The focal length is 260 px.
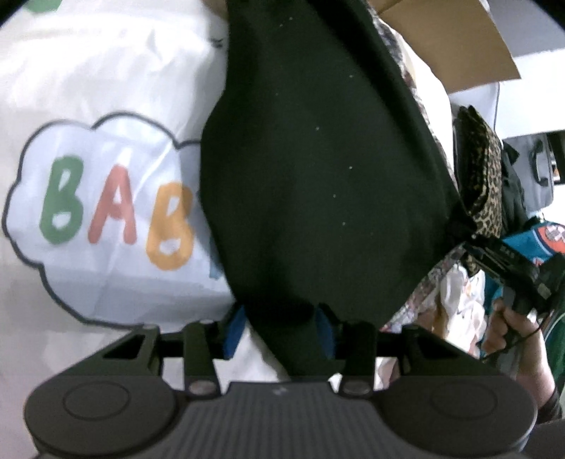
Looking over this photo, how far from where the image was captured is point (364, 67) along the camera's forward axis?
19.5 centimetres

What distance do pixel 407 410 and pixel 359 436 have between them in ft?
0.045

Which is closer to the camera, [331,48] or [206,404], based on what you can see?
[206,404]

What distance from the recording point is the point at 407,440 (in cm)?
3.4

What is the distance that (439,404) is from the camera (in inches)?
1.66

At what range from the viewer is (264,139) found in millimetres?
147

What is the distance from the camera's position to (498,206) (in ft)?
1.136

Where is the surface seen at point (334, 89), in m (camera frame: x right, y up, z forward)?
(0.042, 0.118, 0.180)

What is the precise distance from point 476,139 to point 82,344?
23.04 inches

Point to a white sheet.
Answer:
(106, 88)

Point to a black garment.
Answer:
(318, 159)

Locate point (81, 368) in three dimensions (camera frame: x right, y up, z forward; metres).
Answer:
(-0.059, -0.038, 0.051)

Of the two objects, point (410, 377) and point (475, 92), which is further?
point (475, 92)

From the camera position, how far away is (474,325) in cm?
37.4

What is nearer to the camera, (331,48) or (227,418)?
(227,418)

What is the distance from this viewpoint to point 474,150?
1.144 ft

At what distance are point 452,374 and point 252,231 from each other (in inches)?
4.89

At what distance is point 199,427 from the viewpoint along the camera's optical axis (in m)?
0.040

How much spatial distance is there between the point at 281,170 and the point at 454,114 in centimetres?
46.1
